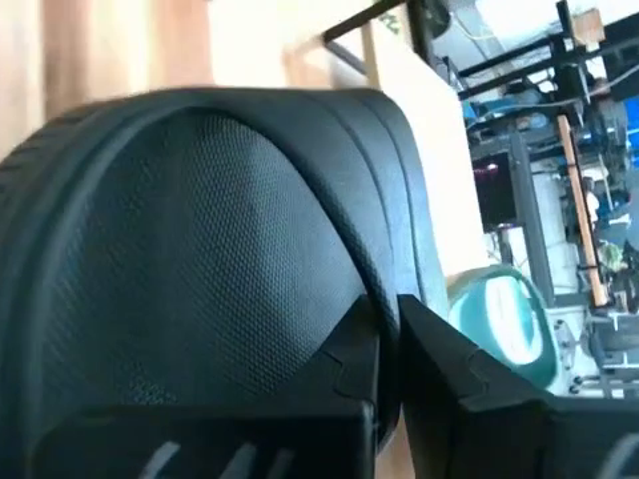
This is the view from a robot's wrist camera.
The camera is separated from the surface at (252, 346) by 0.111 m.
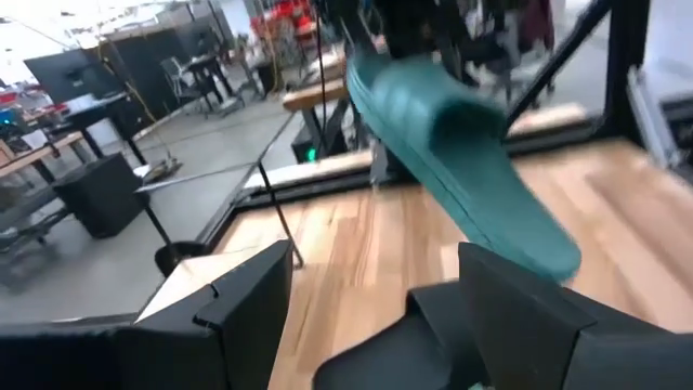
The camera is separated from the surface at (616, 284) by 0.369 m.
